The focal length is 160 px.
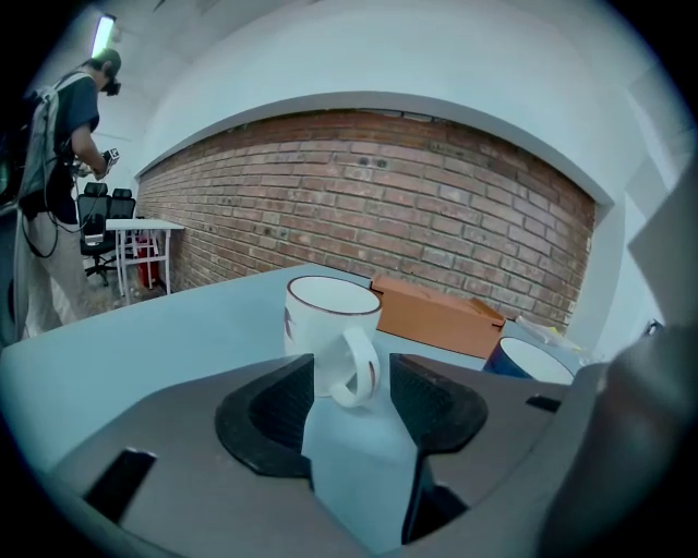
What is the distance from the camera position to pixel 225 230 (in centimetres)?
78.5

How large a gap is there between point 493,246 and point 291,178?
0.848m

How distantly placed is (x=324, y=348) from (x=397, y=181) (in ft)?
1.997

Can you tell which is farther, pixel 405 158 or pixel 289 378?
pixel 405 158

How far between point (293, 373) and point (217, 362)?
0.122m

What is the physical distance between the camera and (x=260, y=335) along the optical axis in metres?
0.186

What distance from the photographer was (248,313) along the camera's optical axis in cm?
22.1

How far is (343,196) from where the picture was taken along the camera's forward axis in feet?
1.944

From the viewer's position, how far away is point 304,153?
600 mm

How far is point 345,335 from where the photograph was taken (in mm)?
102

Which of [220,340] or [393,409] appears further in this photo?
[220,340]

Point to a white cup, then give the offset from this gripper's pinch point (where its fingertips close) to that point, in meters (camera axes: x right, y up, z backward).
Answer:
(326, 317), offset (-0.024, 0.027, 0.002)

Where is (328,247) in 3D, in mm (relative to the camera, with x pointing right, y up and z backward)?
(-89, 117, -639)

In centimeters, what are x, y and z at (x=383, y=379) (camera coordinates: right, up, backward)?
(3.6, -11.4, -16.5)

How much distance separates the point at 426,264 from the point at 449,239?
0.395 ft

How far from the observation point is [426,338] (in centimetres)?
24.7

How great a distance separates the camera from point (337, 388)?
12.0cm

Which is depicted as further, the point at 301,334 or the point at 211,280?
the point at 211,280
